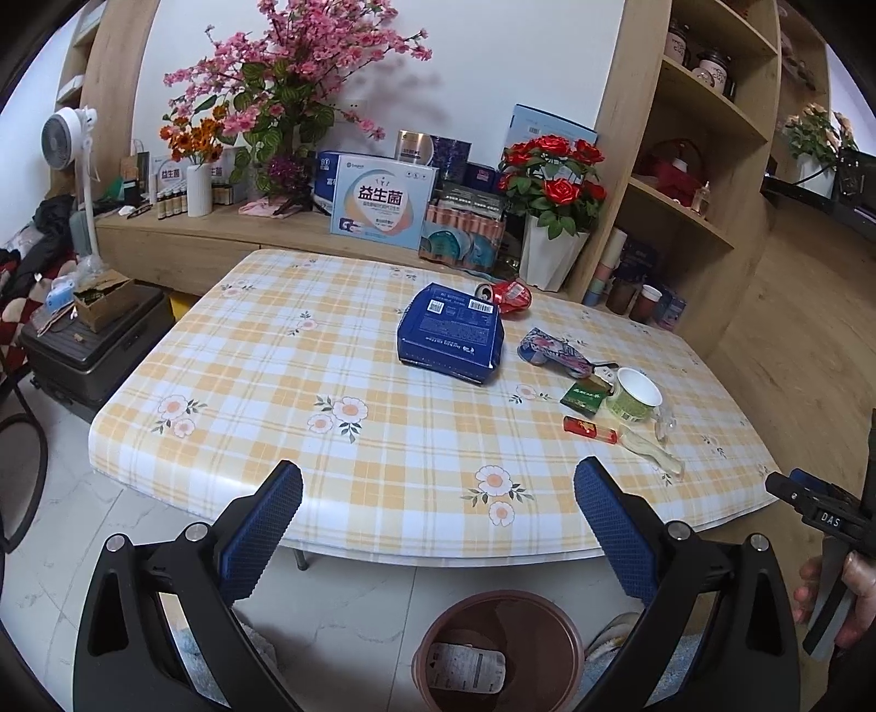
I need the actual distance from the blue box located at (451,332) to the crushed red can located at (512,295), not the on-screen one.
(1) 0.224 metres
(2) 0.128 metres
(1)

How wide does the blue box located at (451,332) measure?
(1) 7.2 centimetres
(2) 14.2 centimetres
(2)

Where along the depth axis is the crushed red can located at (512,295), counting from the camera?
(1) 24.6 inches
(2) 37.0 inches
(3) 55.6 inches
(1)

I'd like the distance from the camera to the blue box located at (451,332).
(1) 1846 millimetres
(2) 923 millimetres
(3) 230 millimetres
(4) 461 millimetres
(4)

